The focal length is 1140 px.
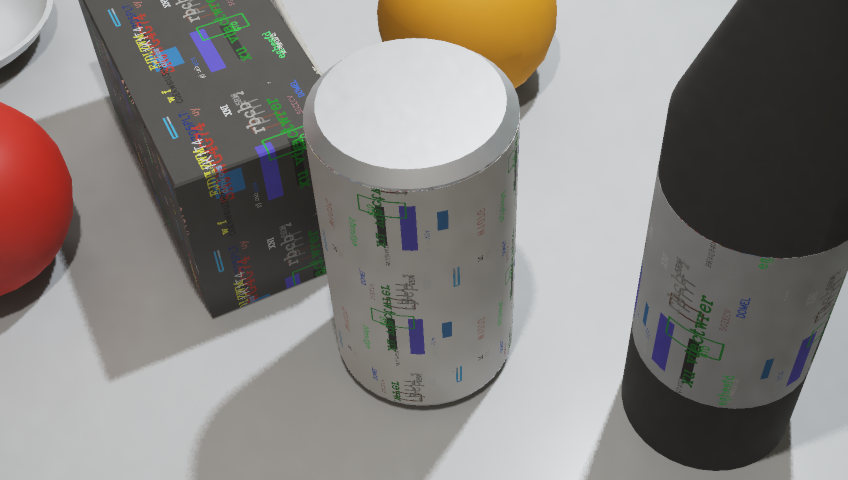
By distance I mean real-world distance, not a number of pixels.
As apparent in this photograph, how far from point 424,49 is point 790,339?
0.14m

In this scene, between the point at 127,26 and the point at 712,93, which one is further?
the point at 127,26

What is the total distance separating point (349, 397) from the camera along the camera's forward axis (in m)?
0.42

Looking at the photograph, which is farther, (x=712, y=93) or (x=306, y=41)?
(x=306, y=41)

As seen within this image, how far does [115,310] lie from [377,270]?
14.4 cm

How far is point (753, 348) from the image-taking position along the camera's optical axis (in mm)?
339

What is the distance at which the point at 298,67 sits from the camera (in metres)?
0.43

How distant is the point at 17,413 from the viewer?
421 millimetres

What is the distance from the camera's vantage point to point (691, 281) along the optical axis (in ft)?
1.08

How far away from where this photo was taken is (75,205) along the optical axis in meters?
0.49

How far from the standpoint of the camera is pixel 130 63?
16.99 inches

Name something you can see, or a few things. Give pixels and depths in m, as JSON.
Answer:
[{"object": "can", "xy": [417, 214], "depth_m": 0.333}]

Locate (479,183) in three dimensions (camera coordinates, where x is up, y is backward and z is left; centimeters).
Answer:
(1.6, -33.3, -1.6)

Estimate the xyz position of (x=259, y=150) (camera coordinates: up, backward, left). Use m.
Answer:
(0.031, -0.398, 0.057)

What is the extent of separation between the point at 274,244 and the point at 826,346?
21.1 centimetres

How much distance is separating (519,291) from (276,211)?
101 mm

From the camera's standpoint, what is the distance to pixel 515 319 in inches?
17.33

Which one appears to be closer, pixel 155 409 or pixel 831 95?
pixel 831 95
